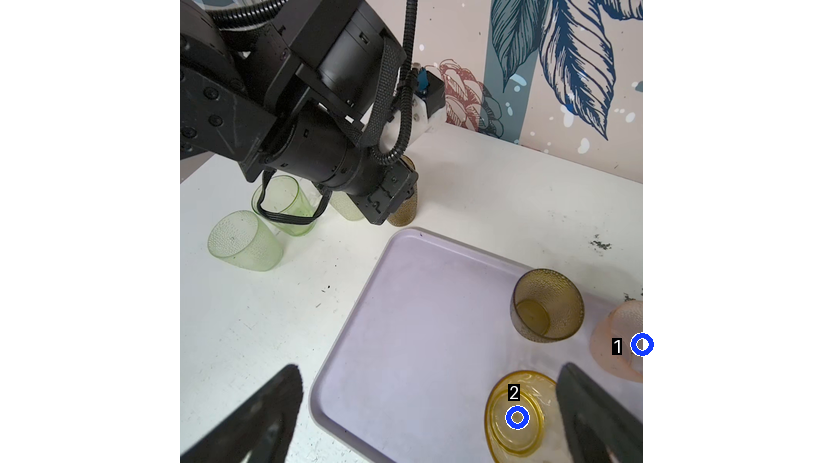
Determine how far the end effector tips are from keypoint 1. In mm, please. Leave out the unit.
338

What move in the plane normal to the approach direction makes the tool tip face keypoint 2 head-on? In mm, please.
103 right, 232 down

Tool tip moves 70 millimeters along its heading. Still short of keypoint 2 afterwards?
Yes

